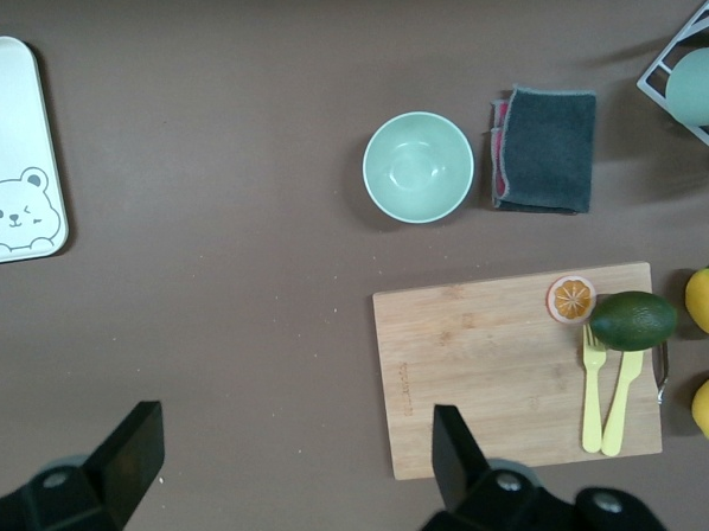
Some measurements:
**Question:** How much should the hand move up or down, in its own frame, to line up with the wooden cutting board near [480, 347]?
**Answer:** down by 10.5 cm

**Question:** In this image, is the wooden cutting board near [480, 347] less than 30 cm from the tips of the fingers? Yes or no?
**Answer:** no

